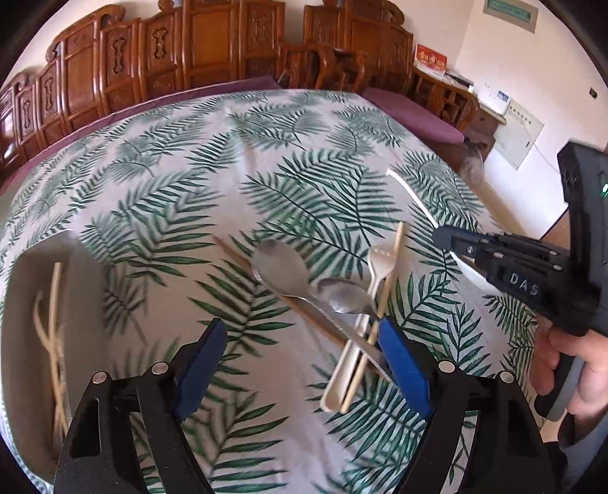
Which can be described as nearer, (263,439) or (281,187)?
(263,439)

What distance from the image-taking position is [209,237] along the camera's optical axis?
198 mm

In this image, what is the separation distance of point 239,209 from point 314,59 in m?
0.684

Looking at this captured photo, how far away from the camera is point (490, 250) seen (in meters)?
0.121

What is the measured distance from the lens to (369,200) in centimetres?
25.3

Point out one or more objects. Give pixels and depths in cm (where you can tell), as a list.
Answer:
- cream fork (378,266): 17.9 cm
- small metal spoon (344,298): 17.4 cm
- large metal spoon (281,272): 17.8 cm
- grey metal tray (26,304)

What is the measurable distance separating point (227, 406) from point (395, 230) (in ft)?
0.729

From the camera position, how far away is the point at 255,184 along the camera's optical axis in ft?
0.803

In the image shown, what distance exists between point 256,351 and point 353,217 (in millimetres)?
159

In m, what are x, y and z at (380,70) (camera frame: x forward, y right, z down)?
(0.962, 0.439, -1.082)

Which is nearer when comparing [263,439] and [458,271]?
[263,439]

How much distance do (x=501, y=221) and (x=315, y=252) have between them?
1706mm

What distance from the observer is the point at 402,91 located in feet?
3.529

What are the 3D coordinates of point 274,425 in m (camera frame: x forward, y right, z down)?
(0.123, -0.019, 0.108)

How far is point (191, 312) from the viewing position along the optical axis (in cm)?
15.9

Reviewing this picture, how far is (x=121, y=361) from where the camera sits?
0.410ft

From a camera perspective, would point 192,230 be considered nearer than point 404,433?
No

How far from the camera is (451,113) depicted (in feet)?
2.854
